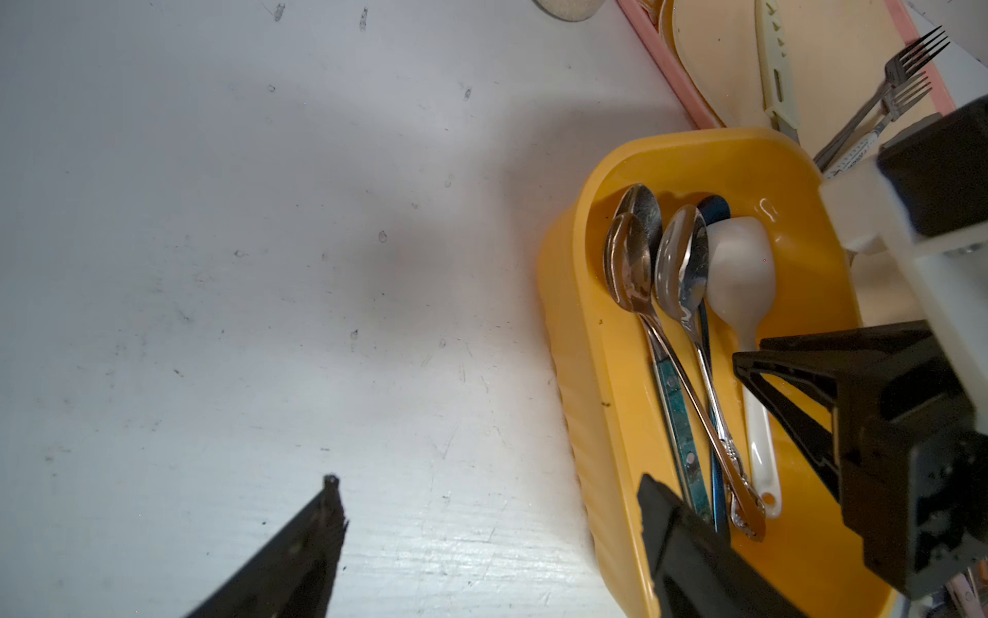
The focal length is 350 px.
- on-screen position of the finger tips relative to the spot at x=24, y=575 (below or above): Above
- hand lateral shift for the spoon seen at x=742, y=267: 5.9 inches right
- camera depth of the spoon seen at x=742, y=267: 8.1 inches
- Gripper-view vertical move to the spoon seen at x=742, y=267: Up
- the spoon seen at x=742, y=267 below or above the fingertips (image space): Above
